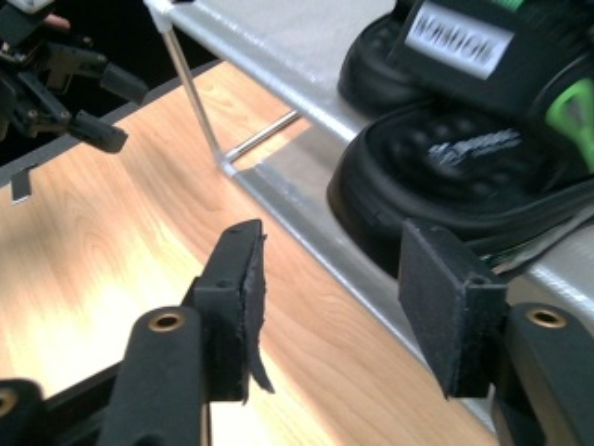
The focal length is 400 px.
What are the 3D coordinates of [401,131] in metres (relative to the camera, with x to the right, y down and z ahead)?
(0.042, -0.037, 0.160)

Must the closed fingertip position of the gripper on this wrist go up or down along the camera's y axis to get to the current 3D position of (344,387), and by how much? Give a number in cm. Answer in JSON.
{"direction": "down", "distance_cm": 12.1}

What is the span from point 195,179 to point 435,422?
332 mm

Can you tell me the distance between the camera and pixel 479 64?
0.470 feet

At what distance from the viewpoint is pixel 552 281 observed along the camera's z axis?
0.143 metres

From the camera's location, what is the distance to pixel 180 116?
1.703 ft

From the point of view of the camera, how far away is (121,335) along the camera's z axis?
36.3 centimetres

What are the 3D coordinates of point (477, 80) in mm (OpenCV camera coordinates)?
(66, -51, 145)

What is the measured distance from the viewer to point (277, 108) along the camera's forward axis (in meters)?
0.499

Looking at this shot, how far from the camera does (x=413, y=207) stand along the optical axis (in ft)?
0.461

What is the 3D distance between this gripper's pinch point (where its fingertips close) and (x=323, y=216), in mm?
290

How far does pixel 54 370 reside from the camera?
354mm

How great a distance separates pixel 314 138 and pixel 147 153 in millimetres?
204

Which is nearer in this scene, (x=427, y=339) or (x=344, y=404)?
(x=427, y=339)

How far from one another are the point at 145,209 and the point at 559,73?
1.312 ft

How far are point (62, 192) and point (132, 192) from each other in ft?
0.300

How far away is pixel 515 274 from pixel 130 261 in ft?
1.175

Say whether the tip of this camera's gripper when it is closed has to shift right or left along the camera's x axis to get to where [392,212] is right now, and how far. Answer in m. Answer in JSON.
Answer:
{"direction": "right", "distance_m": 0.024}

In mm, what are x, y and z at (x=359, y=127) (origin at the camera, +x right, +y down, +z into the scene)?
(30, -46, 194)

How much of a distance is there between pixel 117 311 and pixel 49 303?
0.248 ft

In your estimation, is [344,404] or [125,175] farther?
[125,175]

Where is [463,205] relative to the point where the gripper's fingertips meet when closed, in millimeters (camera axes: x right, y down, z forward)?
(49, -13, 30)

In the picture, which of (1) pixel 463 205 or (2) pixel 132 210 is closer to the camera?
(1) pixel 463 205

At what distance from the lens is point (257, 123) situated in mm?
491

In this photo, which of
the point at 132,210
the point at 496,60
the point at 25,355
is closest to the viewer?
the point at 496,60

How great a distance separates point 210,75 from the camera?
0.558m

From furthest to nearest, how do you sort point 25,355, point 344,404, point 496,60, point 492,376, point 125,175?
point 125,175, point 25,355, point 344,404, point 496,60, point 492,376
